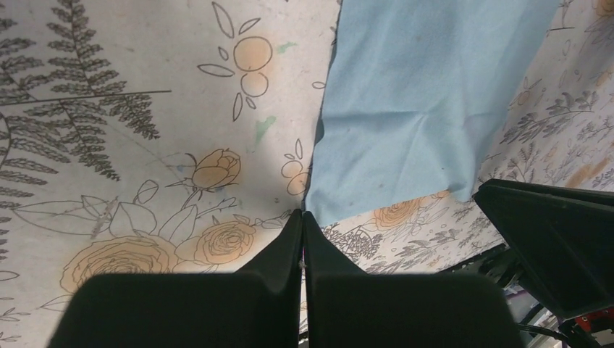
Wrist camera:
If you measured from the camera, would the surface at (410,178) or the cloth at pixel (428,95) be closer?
The cloth at pixel (428,95).

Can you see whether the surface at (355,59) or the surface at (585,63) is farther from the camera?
The surface at (585,63).

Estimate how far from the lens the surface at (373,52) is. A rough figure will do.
12 cm.

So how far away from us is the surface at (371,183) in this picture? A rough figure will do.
16 cm.

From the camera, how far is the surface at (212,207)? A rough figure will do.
13 cm.

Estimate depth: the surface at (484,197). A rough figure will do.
20 cm.

